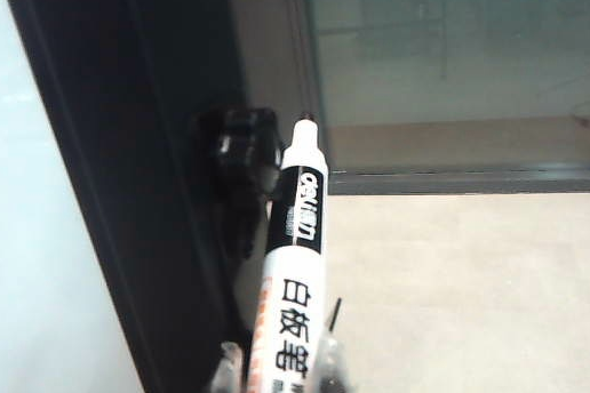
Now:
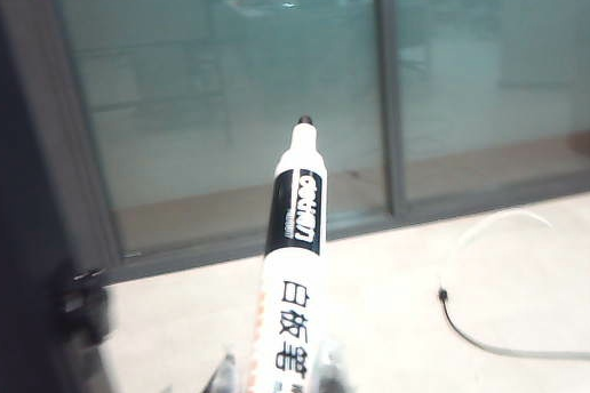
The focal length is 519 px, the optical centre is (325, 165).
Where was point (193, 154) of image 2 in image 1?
[406, 84]
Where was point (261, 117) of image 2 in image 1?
[483, 48]
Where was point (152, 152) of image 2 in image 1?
[367, 78]
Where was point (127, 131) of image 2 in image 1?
[346, 55]
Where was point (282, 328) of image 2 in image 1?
moved
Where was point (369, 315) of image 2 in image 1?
[578, 282]
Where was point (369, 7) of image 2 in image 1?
out of view
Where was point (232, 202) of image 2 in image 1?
[439, 138]
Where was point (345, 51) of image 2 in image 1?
out of view
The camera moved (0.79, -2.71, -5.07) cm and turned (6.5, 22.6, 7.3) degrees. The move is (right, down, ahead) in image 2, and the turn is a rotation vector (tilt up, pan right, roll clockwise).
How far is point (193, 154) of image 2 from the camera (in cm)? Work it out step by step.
In image 1: (406, 84)
Lens distortion: small
With the camera's turn undone = (406, 84) rotated by (-6.5, -22.6, -7.3) degrees = (191, 147)
Disparity in y = 147 - 154 = -7 px, too small to triangulate
Depth by eye ≈ 179.4 cm
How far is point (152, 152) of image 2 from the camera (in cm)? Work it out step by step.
In image 1: (367, 78)
Lens distortion: small
With the camera's turn undone = (367, 78) rotated by (-6.5, -22.6, -7.3) degrees = (149, 144)
Disparity in y = 144 - 152 = -8 px, too small to triangulate
Depth by eye ≈ 175.9 cm
